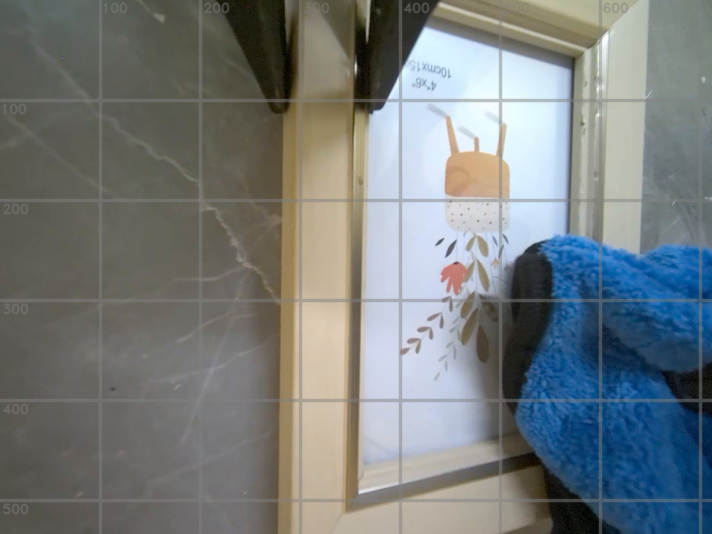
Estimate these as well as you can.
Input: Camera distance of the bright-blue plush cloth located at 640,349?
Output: about 8.7 centimetres
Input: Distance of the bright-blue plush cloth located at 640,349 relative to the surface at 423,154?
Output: about 8.3 centimetres
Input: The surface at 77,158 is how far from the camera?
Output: about 7.7 centimetres
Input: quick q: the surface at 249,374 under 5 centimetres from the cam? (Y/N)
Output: N
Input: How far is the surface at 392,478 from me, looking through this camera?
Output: about 10.4 centimetres
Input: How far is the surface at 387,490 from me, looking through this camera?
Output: about 10.2 centimetres
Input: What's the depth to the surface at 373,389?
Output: about 10.4 centimetres
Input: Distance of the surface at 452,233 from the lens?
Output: about 11.4 centimetres
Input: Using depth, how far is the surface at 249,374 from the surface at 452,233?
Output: about 8.4 centimetres
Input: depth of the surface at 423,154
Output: about 10.9 centimetres
